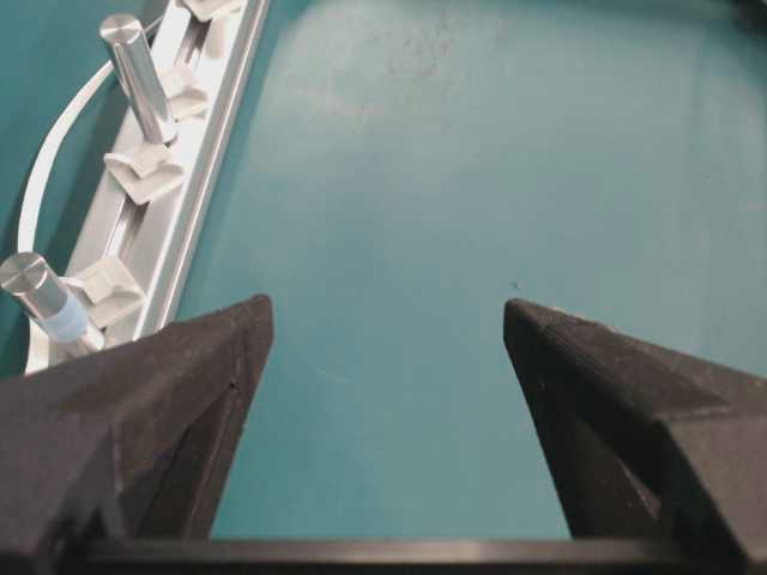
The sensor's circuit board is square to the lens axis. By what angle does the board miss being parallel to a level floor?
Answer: Approximately 25°.
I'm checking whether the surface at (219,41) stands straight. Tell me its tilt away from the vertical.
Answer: Approximately 80°.
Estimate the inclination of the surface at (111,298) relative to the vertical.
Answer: Approximately 82°.
